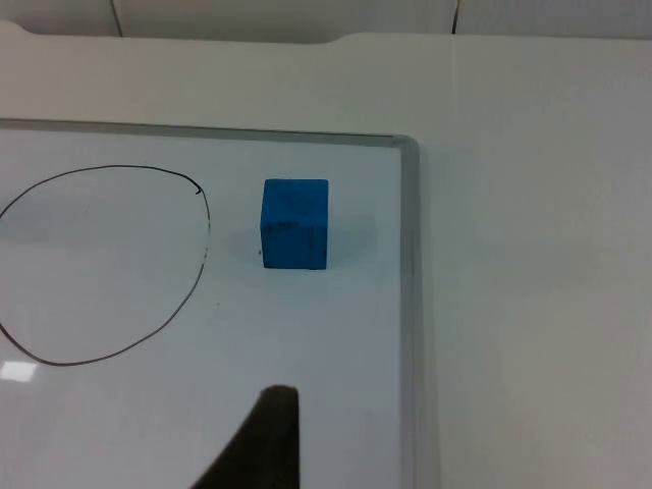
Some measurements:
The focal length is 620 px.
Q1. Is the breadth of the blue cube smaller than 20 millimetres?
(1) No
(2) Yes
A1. (1) No

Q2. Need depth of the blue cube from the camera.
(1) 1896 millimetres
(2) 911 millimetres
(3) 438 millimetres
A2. (3) 438 millimetres

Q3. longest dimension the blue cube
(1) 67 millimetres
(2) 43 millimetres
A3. (1) 67 millimetres

